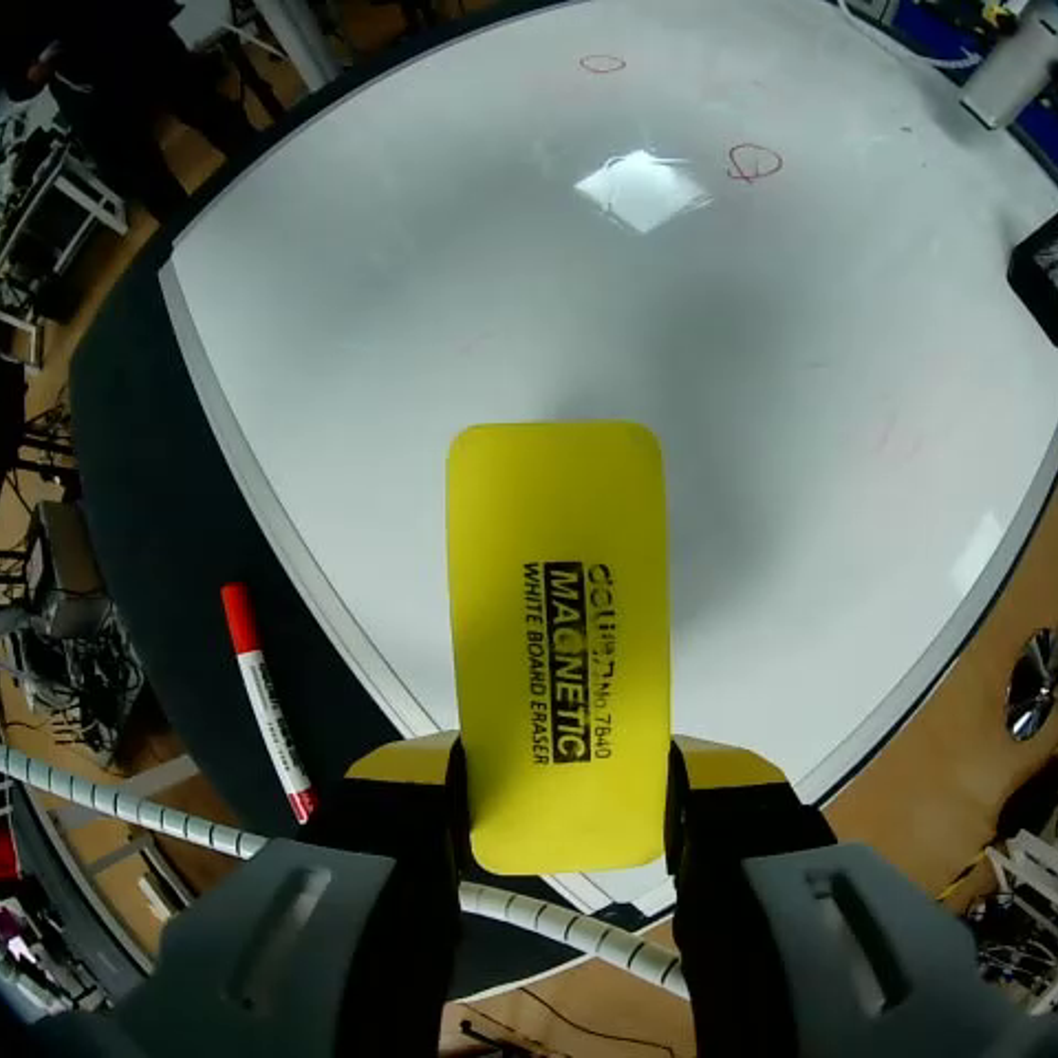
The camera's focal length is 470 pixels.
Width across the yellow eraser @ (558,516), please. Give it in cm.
4.3
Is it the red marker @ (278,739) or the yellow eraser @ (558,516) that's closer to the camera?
yellow eraser
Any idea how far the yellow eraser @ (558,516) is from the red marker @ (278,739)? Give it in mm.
210
